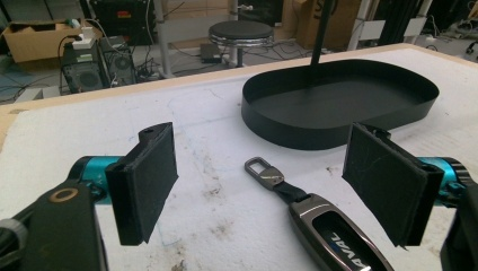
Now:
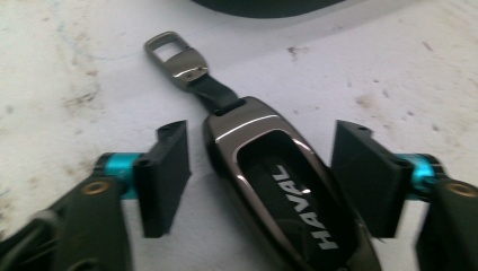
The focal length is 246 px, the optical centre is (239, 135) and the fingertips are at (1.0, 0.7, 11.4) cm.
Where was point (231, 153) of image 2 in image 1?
[309, 221]
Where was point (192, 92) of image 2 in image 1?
[275, 190]
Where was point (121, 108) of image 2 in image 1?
[235, 198]
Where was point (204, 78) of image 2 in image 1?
[282, 183]
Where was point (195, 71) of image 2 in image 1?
[277, 179]
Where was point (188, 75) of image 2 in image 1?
[274, 180]
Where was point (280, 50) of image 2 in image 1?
[321, 169]
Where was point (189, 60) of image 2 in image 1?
[273, 173]
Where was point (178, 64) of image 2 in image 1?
[267, 175]
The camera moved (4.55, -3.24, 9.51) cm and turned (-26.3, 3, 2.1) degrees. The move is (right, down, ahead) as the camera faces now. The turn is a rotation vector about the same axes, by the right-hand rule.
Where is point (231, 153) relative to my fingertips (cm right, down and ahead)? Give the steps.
Match in image 1: (309, 221)
Lens distortion: small
Without the rotation = (309, 221) rotated by (26.3, -3, -2.1) degrees = (293, 102)
Parallax in x = 293 - 231 = 62 px
Pixels from centre = 293 - 239 = 54 px
Depth = (focal length × move right - pixels from centre × move ahead) / parallax = (246 × 4.55 - 54 × 9.51) / 62 = (1119.3 - 513.54) / 62 = 605.76 / 62 = 9.8 cm
Right of the camera = (x - centre x) × depth / focal length = (231 - 239) × 9.8 / 246 = -0.3 cm
Down from the camera = (y - centre y) × depth / focal length = (153 - 135) × 9.8 / 246 = 0.7 cm
Offset = (right, down, depth) - fingertips = (-0.3, 0.7, 9.8) - (1.0, 0.7, 11.4) = (-1.3, 0.0, -1.6) cm
Between the fingers? yes
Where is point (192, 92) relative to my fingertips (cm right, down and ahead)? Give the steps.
Match in image 1: (275, 190)
Lens distortion: small
Without the rotation = (275, 190) rotated by (26.3, -3, -2.1) degrees = (262, 74)
Parallax in x = 262 - 192 = 70 px
Pixels from centre = 262 - 239 = 23 px
Depth = (focal length × move right - pixels from centre × move ahead) / parallax = (246 × 4.55 - 23 × 9.51) / 70 = (1119.3 - 218.73) / 70 = 900.57 / 70 = 12.9 cm
Right of the camera = (x - centre x) × depth / focal length = (192 - 239) × 12.9 / 246 = -2.5 cm
Down from the camera = (y - centre y) × depth / focal length = (92 - 135) × 12.9 / 246 = -2.3 cm
Offset = (right, down, depth) - fingertips = (-2.5, -2.3, 12.9) - (1.0, 0.7, 11.4) = (-3.5, -3.0, 1.5) cm
Between the fingers? no
